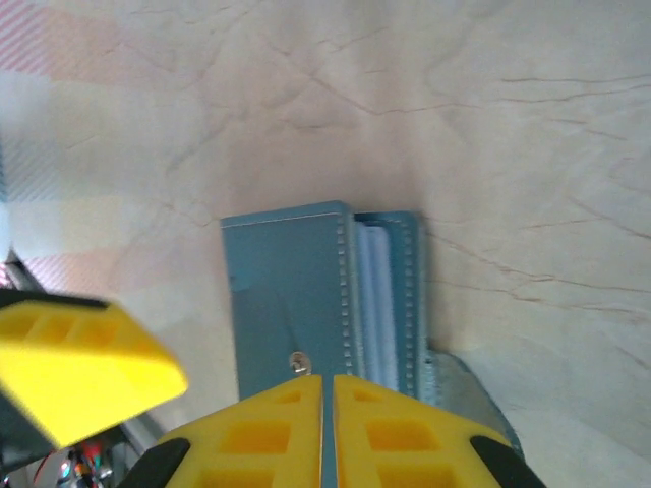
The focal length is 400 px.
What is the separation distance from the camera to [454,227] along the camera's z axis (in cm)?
10.7

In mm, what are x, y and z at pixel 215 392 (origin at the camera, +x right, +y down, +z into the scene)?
(-55, 77, 208)

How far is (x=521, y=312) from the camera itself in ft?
0.32

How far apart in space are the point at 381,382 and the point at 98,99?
256 mm

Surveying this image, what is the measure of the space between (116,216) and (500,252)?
24.6 centimetres

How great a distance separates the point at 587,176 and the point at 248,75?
12.2 centimetres

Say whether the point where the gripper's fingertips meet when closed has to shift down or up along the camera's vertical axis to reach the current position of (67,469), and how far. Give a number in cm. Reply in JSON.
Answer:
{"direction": "down", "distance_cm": 17.0}

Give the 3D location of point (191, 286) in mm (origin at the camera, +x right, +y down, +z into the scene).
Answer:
(-67, 21, 208)

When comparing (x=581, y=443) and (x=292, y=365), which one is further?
(x=292, y=365)

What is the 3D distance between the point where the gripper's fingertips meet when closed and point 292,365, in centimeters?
4.7

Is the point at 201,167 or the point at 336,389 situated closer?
the point at 336,389

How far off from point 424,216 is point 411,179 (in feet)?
0.04

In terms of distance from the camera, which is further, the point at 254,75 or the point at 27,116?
the point at 27,116

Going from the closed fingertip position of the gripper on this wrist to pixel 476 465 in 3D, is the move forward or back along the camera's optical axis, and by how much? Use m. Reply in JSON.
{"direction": "back", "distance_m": 0.037}

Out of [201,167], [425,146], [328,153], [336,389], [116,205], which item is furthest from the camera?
[116,205]

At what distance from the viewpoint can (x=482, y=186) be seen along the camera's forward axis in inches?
3.96

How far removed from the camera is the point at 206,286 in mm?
198

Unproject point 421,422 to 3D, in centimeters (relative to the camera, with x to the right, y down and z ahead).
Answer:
(1.8, 3.1, 7.0)

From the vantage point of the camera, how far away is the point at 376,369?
0.381ft

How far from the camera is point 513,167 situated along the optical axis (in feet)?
0.31

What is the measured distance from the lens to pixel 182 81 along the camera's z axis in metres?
0.19

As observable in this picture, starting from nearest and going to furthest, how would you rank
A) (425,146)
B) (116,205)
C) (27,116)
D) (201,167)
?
(425,146)
(201,167)
(116,205)
(27,116)

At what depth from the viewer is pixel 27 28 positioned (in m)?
0.34

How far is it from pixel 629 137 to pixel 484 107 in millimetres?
31

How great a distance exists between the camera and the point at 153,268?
0.24 meters

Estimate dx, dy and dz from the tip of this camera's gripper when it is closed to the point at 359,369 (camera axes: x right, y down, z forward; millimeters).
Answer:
(10, 1, 23)

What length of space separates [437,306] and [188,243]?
138mm
